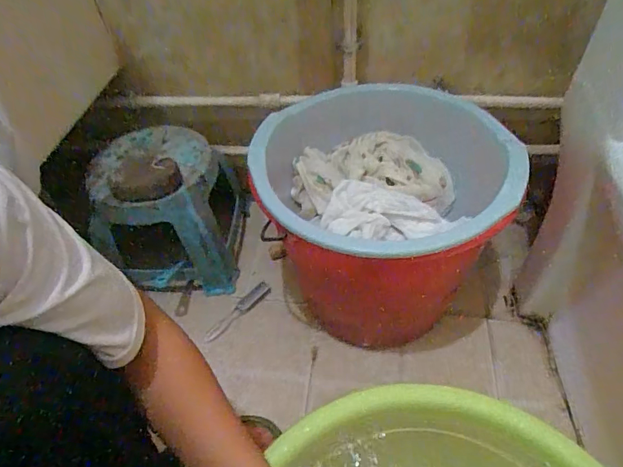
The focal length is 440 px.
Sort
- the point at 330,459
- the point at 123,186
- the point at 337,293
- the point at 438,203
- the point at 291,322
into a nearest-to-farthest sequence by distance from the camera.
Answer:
the point at 330,459, the point at 438,203, the point at 123,186, the point at 291,322, the point at 337,293

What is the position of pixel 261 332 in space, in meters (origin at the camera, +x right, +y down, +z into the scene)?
(-0.091, 0.183, 0.804)

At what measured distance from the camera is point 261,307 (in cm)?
84.1

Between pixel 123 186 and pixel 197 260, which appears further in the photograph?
pixel 197 260

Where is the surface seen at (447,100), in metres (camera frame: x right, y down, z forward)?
(0.212, -0.207, 0.689)

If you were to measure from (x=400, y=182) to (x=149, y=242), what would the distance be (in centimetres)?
45.3

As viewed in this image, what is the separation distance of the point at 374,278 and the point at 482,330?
0.716ft

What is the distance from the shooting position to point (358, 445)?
514mm

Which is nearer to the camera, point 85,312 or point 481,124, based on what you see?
point 85,312

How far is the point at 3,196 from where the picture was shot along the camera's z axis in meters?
0.237

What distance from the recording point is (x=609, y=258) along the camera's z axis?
662 millimetres

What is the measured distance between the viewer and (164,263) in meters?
0.813

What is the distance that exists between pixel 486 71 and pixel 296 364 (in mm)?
640

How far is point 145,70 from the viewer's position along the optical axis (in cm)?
90.7

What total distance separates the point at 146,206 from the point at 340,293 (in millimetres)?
411

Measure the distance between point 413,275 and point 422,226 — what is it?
0.979 feet

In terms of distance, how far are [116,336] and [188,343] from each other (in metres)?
0.100

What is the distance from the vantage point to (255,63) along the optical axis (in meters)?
0.872

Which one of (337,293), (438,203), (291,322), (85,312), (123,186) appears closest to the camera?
(85,312)

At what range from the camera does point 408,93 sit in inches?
26.60

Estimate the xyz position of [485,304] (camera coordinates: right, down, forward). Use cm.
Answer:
(32.8, 13.4, 83.2)

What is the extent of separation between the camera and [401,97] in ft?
2.222

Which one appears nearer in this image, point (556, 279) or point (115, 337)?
point (115, 337)
